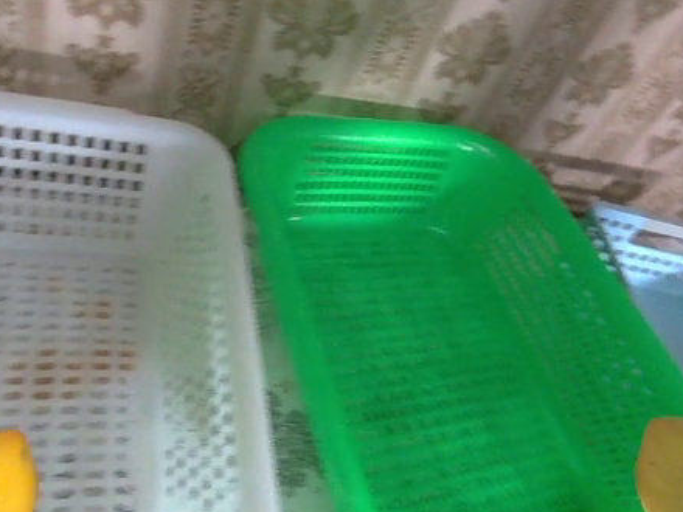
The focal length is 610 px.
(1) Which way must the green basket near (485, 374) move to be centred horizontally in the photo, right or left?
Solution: left
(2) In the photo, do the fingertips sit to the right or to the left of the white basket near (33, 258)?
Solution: right
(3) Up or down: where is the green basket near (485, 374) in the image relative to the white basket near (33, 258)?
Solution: down
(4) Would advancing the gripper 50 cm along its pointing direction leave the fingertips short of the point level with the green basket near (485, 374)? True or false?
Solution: false
